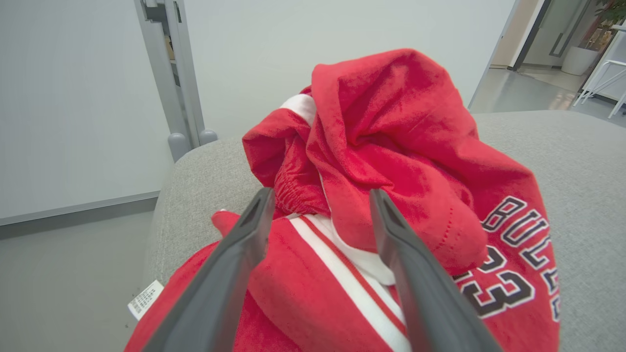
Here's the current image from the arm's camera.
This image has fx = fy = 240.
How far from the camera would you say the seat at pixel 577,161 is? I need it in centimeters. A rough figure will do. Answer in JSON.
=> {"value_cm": 36}
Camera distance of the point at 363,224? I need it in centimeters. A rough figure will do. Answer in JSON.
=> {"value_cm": 12}
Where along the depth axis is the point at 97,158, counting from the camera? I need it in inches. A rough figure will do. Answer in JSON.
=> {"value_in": 21}
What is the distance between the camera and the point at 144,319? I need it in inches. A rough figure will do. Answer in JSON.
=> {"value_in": 6}
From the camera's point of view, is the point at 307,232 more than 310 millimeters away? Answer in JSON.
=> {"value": false}
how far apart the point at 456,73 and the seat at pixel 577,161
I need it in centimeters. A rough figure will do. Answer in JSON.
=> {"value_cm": 57}
